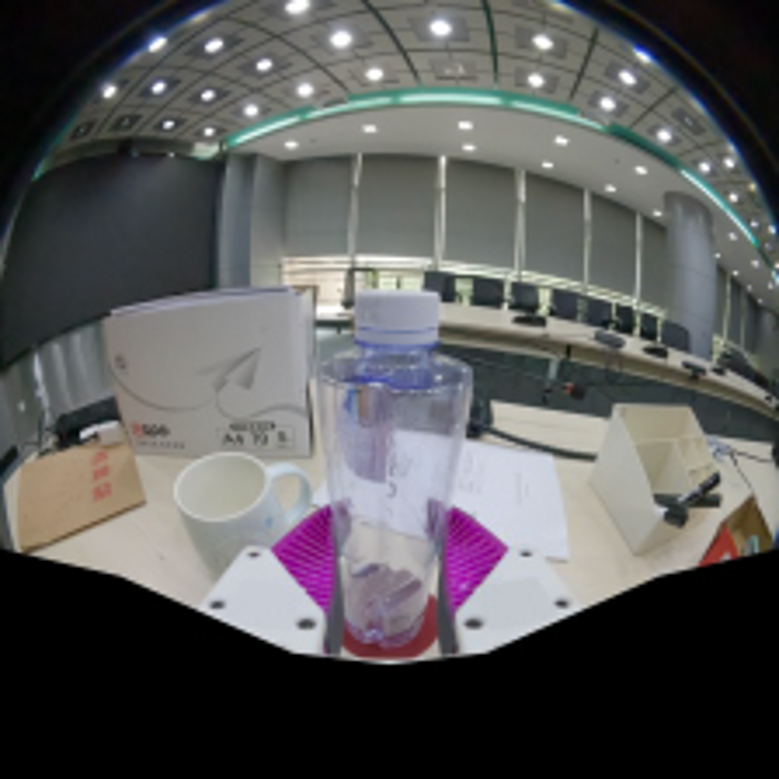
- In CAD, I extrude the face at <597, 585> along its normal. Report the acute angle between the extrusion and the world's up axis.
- 0 deg
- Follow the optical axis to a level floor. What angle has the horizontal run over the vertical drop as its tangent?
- 67 deg
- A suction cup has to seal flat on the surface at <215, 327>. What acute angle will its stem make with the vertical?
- 88 deg
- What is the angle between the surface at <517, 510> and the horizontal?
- 1 deg
